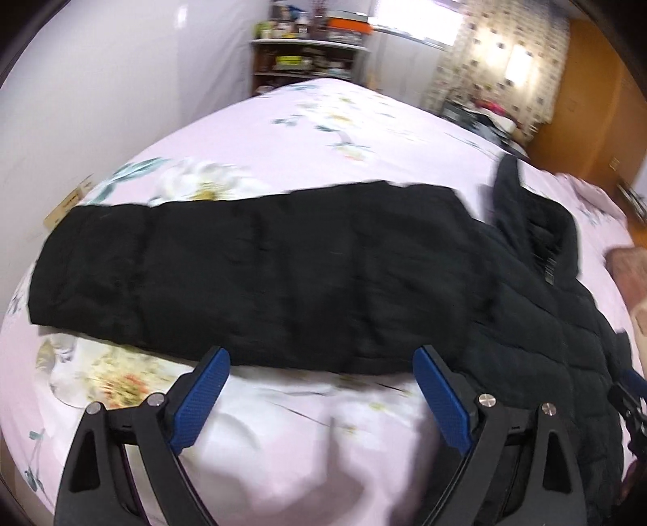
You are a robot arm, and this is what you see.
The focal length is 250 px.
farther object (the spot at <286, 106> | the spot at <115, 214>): The spot at <286, 106>
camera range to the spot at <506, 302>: 17.1 centimeters
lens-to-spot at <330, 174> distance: 31.4 centimeters
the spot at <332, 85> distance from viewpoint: 68.8 centimeters
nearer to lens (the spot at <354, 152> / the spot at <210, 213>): The spot at <210, 213>
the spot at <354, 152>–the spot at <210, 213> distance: 29.4 centimeters
